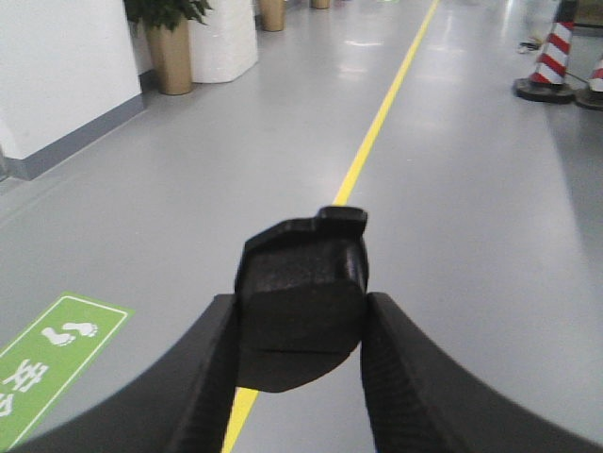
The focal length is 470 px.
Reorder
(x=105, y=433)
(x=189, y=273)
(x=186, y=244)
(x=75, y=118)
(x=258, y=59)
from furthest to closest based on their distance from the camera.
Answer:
(x=258, y=59), (x=75, y=118), (x=186, y=244), (x=189, y=273), (x=105, y=433)

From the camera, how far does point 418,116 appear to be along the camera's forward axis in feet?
9.708

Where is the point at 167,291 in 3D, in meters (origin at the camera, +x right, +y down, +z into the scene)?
(-0.464, 0.273, 1.608)

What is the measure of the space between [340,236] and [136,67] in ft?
10.031

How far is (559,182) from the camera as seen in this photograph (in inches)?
90.05

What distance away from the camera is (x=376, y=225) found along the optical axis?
76.97 inches

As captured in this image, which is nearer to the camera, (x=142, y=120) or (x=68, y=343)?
(x=68, y=343)

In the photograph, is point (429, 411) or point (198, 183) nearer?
point (429, 411)

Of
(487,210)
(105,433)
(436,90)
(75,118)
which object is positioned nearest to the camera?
(105,433)

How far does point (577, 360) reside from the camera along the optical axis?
4.616 ft

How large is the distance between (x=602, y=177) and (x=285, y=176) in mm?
1569

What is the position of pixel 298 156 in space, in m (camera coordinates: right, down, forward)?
(-0.019, -0.297, 2.474)

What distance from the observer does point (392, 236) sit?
6.205 feet

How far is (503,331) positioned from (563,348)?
0.174 m

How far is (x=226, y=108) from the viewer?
3065 millimetres

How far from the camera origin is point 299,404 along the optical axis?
4.112 ft

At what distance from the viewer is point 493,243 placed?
6.143ft

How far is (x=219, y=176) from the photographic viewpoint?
2291mm

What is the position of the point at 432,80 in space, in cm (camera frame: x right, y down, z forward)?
(99.3, -99.5, 354.4)

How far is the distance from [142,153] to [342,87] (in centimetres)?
157.2

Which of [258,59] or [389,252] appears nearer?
[389,252]

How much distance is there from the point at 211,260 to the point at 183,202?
0.457 metres
